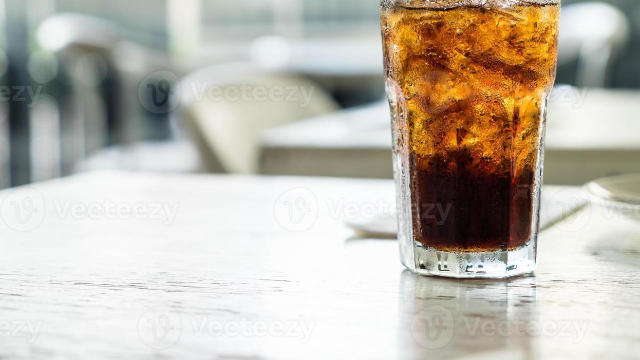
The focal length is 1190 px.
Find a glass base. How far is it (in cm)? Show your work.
Position in the image: (473, 262)
Opposite edges: (403, 263), (535, 260)
Size in the image = √((535 - 403)² + (263 - 260)²) = 132 px
Actual size ≈ 6.4 cm
Depth = focal length · actual size / size in the image = 1190 · 6.4 / 132 = 57.7 cm
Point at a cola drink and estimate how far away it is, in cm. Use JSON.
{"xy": [468, 120], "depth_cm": 58.7}
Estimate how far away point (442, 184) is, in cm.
58.8
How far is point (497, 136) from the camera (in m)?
0.590
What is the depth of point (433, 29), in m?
0.582
